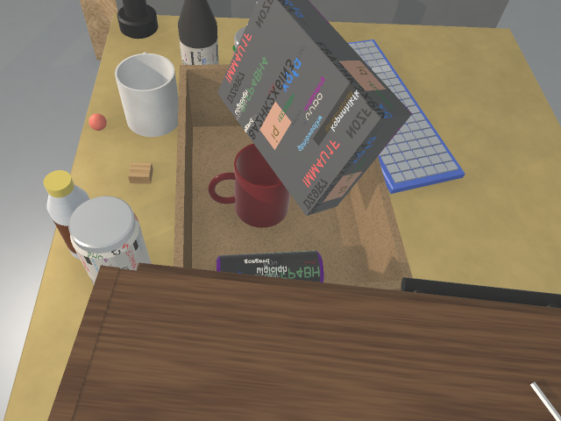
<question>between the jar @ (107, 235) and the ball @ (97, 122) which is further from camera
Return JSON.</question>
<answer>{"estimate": "ball"}</answer>
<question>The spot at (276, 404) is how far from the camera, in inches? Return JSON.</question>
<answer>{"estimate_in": 9}</answer>
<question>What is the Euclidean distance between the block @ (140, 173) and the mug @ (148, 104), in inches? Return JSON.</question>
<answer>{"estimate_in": 4}</answer>
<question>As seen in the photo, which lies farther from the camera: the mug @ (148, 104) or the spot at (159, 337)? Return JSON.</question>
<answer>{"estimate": "mug @ (148, 104)"}</answer>
